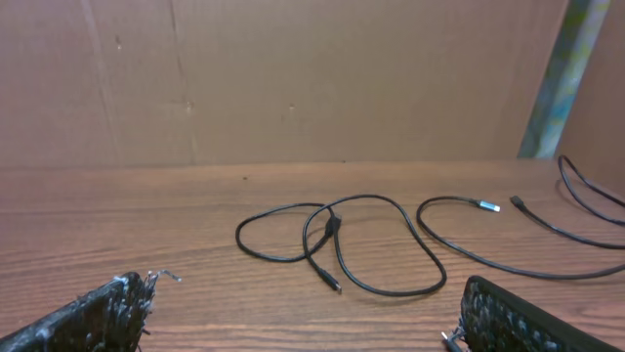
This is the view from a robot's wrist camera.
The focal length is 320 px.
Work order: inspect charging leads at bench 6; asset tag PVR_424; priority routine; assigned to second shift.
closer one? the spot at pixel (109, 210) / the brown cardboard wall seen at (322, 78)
the spot at pixel (109, 210)
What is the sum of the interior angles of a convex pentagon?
540 degrees
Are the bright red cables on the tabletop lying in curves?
They lie in curves, but are black, not red.
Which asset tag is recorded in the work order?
PVR_424
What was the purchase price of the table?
The photo cannot show that.
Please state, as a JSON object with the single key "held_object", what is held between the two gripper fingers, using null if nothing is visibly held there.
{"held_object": null}
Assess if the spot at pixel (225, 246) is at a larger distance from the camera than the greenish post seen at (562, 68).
nope
